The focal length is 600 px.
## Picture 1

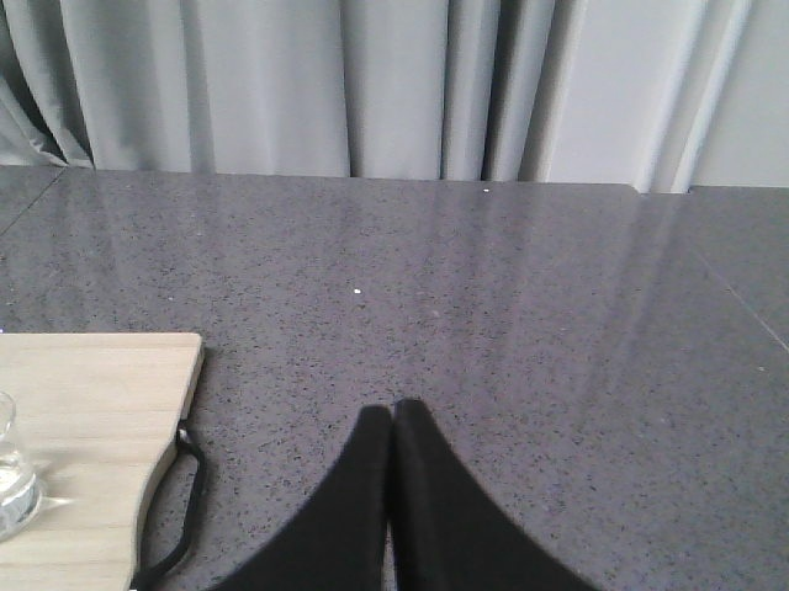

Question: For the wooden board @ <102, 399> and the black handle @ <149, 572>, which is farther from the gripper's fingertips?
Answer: wooden board

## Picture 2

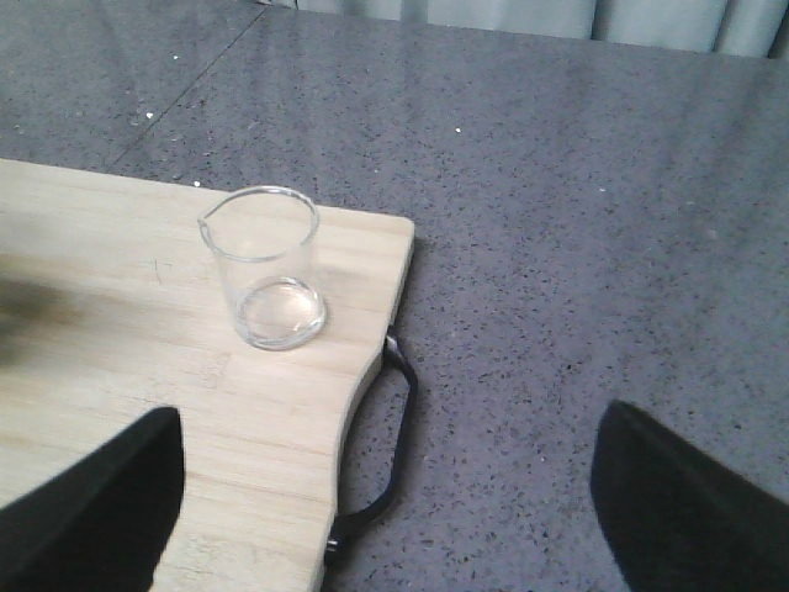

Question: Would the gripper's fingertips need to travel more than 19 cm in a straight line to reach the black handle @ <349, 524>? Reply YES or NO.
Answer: NO

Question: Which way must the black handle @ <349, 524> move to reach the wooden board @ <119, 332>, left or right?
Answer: left

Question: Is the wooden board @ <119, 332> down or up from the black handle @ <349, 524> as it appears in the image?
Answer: up

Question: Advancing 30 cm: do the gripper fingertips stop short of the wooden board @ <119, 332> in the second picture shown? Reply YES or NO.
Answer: NO

